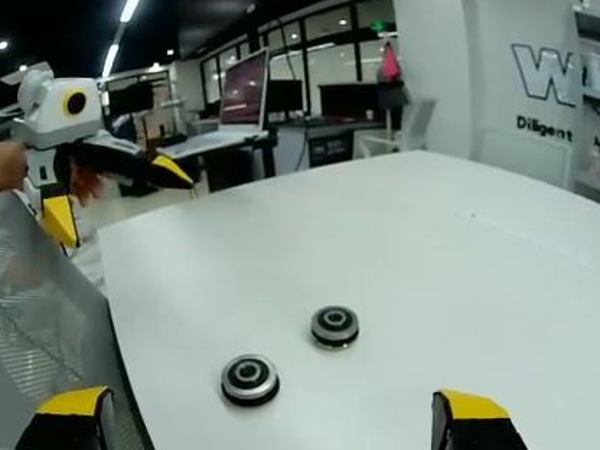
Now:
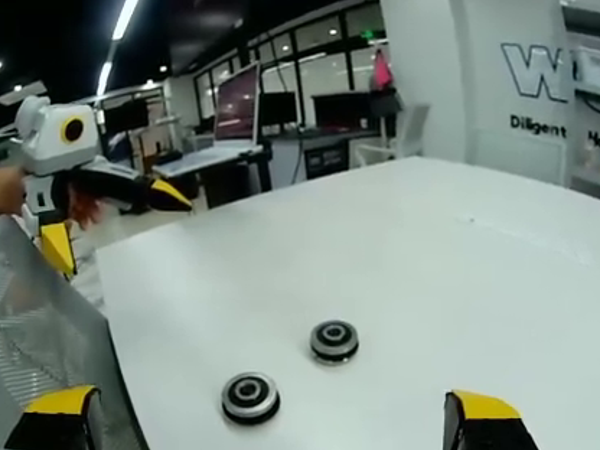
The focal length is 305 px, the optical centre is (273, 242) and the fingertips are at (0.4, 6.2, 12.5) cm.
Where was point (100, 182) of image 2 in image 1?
[102, 156]
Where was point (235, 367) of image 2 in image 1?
[236, 348]
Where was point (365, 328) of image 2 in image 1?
[365, 315]
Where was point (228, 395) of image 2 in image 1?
[228, 377]
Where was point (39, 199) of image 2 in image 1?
[41, 173]
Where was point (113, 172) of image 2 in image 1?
[115, 146]
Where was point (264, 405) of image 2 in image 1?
[263, 387]
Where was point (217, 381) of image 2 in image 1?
[216, 362]
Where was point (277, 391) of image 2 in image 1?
[277, 374]
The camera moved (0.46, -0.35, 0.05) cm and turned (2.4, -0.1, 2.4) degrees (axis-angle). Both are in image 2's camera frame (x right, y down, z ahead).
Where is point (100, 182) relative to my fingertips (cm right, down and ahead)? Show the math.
Match in image 1: (102, 156)
Lens distortion: too large to triangulate
Depth ≈ 26.1 cm
Right of the camera ≈ -17.0 cm
Down from the camera ≈ -5.9 cm
From the fingertips = (right, down, depth) - fingertips = (-17.0, -5.9, 26.1) - (0.4, 6.2, 12.5) = (-17.4, -12.1, 13.6) cm
Between the fingers? no
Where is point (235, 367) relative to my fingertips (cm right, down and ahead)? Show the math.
Match in image 1: (236, 348)
Lens distortion: small
With the camera's turn undone = (236, 348) rotated by (-2.4, 0.1, -2.4) degrees = (241, 364)
Parallax in x = 241 - 235 = 6 px, too small to triangulate
Depth ≈ 25.6 cm
Right of the camera ≈ -3.3 cm
Down from the camera ≈ 11.1 cm
From the fingertips = (right, down, depth) - fingertips = (-3.3, 11.1, 25.6) - (0.4, 6.2, 12.5) = (-3.7, 4.9, 13.1) cm
Between the fingers? no
